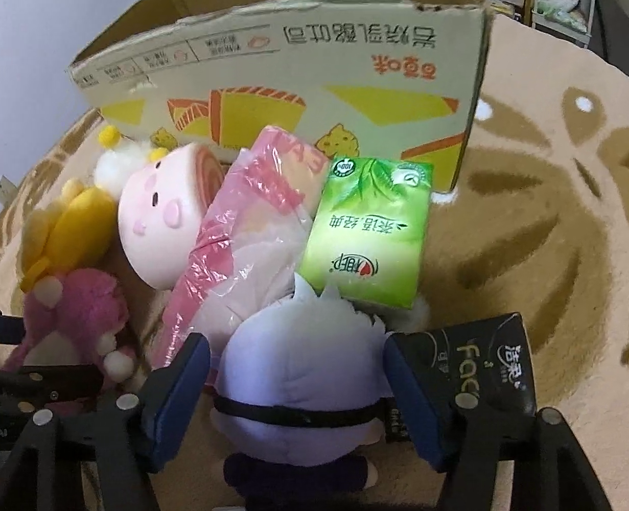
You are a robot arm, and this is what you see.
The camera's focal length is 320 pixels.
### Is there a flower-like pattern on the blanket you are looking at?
Yes, the tan blanket has a darker brown flower-like pattern.

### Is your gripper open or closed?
My gripper is open, with its fingers spread apart.

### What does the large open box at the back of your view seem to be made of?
It seems to be made of cardboard.

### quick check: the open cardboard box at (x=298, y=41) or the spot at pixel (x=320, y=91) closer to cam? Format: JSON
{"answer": "open cardboard box at (x=298, y=41)"}

